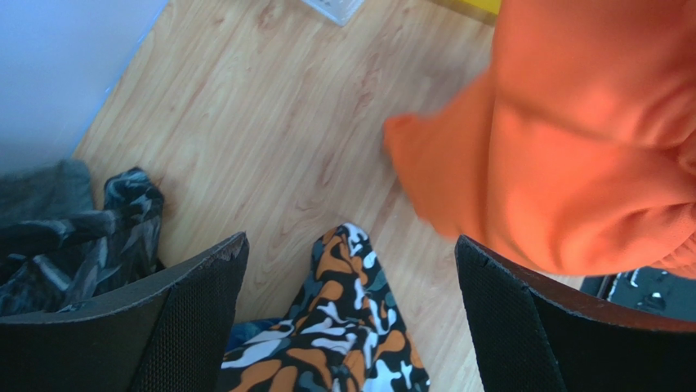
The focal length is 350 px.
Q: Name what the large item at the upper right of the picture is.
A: a piece of orange fabric
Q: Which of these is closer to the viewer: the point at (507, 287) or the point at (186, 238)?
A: The point at (507, 287).
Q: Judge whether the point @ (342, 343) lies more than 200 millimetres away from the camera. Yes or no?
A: Yes.
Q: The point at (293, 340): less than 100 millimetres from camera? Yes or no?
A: No.
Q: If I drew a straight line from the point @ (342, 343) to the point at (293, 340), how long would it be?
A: 34 millimetres.
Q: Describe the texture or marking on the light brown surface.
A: wood grain
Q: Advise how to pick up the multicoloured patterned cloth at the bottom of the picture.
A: Pinch a raised fold of the cloth gently between the fingers and lift it slowly.
